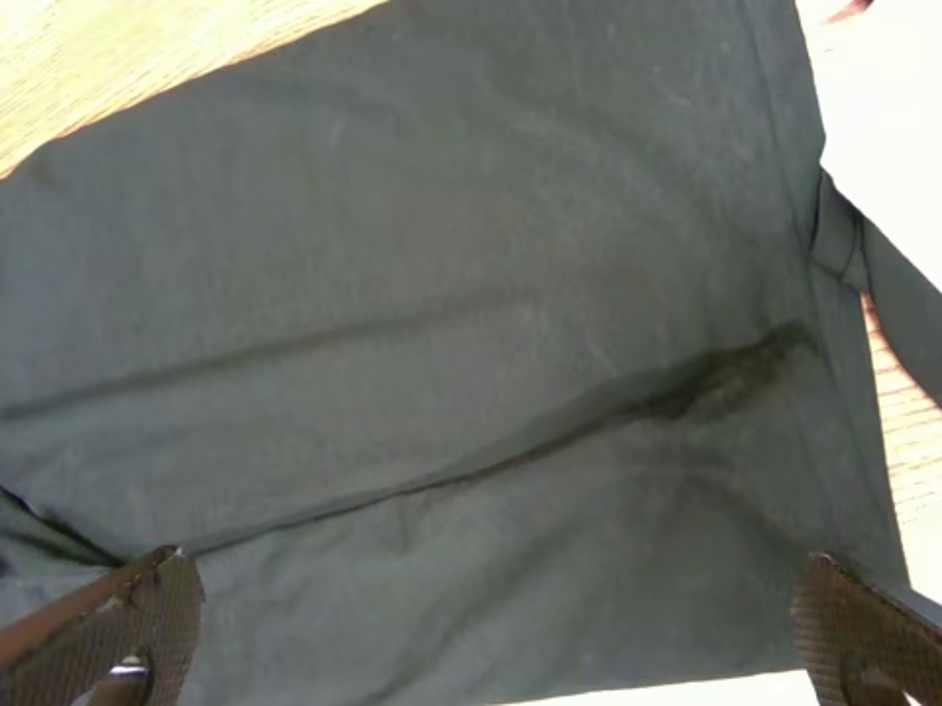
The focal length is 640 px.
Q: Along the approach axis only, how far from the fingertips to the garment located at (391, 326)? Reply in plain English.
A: Only counting the approach direction, the garment located at (391, 326) is forward of the fingertip plane by 22.3 cm.
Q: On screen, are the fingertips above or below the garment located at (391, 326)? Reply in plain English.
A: The fingertips appear below the garment located at (391, 326) in the image.
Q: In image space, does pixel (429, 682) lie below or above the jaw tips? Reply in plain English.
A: Pixel (429, 682) appears below the jaw tips in the image.
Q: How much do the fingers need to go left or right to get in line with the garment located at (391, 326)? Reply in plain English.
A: Centering the tool tip on the garment located at (391, 326) calls for a sideways translation of 5.4 cm left.
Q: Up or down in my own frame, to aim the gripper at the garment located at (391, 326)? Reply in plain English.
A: In gripper coordinates, the vertical direction toward the garment located at (391, 326) is down.
